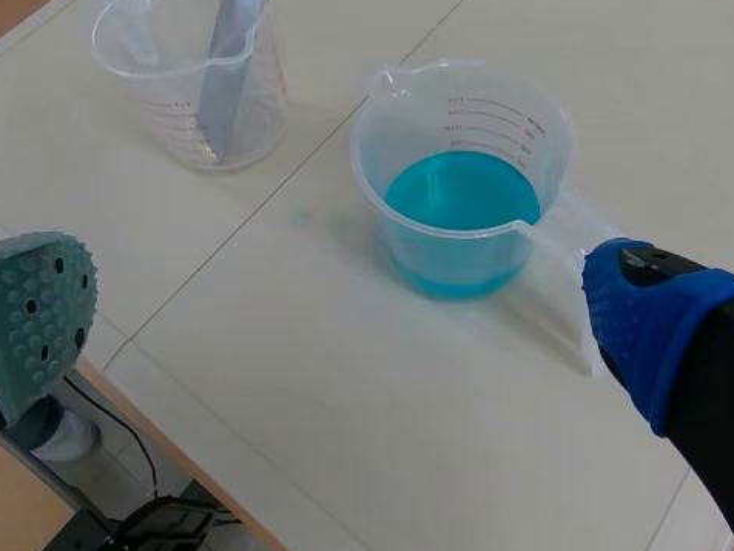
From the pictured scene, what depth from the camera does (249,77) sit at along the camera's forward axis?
0.31 meters

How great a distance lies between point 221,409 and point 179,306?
0.07 meters

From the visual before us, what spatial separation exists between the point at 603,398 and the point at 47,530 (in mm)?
460

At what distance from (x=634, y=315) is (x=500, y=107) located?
0.673 ft

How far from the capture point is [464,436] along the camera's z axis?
0.29 meters

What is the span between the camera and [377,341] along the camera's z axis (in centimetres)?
31.3

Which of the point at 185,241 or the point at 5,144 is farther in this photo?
the point at 5,144

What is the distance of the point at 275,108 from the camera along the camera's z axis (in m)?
0.35

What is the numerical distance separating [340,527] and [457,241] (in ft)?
0.46

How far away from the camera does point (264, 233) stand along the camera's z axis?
1.153 feet

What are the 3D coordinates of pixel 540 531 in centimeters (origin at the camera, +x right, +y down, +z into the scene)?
(7.6, 11.1, 26.4)

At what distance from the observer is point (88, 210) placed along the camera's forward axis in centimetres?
37.5

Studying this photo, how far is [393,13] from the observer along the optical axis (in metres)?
0.42

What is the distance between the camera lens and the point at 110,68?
0.992ft

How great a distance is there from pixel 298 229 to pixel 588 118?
188mm

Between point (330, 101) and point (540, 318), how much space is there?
0.636 ft

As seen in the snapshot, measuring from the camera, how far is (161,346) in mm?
329

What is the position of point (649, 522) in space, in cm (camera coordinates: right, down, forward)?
(12.3, 10.7, 25.9)

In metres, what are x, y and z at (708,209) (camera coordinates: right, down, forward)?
(0.188, -0.036, 0.320)

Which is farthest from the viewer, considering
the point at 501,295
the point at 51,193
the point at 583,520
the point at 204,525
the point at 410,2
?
the point at 204,525

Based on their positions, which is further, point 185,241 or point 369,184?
point 185,241

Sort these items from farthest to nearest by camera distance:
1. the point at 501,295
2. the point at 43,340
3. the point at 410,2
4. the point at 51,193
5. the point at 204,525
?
the point at 204,525 → the point at 410,2 → the point at 51,193 → the point at 501,295 → the point at 43,340

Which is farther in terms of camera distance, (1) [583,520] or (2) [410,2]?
(2) [410,2]
